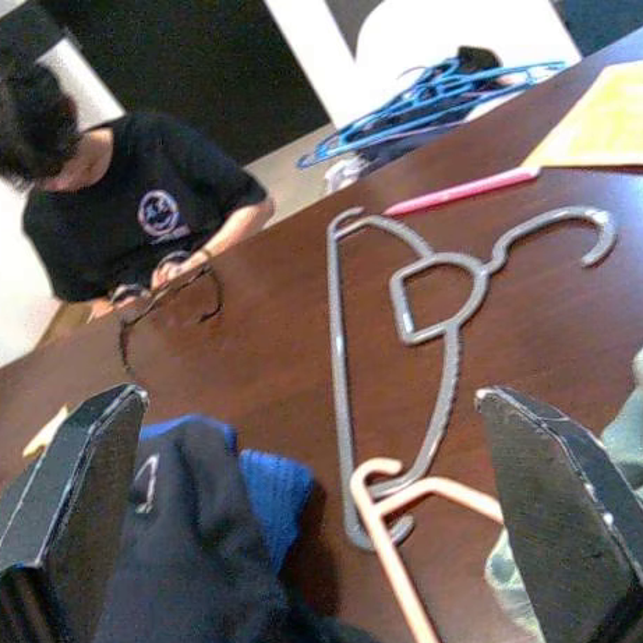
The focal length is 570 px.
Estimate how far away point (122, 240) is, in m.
1.05
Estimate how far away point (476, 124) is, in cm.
53.3
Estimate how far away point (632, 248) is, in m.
0.33
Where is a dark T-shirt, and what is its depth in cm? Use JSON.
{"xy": [168, 188], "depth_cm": 102.1}
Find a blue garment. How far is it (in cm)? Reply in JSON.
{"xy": [276, 481], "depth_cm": 30.9}
